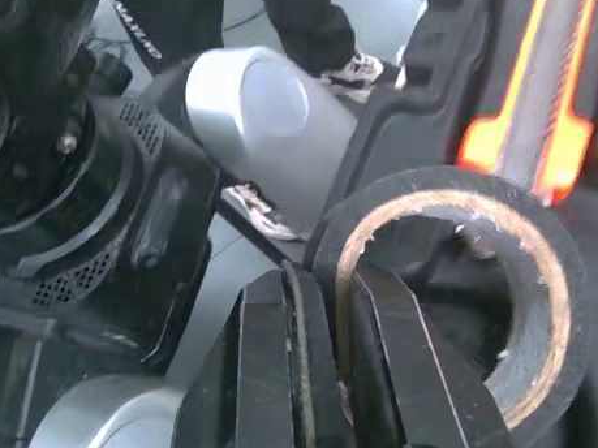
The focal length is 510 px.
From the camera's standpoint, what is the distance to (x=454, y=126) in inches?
5.28

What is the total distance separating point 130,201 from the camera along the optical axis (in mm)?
244

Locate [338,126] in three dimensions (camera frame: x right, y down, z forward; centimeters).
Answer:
(2.8, -7.3, 38.4)

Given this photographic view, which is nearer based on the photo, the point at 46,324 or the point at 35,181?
the point at 35,181

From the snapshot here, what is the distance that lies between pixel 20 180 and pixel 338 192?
0.13m

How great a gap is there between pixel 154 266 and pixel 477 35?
0.599 ft

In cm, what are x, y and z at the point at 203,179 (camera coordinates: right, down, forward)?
(-5.3, -2.5, 28.6)

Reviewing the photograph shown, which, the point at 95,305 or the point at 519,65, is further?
the point at 95,305

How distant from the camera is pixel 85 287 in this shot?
0.763ft

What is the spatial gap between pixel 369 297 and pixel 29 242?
0.18 m

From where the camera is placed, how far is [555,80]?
0.444 ft

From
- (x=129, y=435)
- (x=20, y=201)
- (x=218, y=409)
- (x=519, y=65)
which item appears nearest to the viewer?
(x=218, y=409)

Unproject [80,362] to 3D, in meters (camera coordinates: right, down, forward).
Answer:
(-0.112, 0.071, 0.260)

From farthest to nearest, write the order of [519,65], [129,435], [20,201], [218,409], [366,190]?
[129,435] > [20,201] > [519,65] > [366,190] > [218,409]

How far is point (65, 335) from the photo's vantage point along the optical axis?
24.6cm

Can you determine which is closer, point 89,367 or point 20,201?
point 20,201

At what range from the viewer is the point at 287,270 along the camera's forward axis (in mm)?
88

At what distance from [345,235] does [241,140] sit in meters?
0.25

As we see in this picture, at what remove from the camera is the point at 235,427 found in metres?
0.06

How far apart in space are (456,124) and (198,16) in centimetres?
65.2

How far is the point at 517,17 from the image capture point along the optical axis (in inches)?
5.61

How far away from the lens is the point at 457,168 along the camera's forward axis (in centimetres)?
10.0

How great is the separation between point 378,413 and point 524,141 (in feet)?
0.30
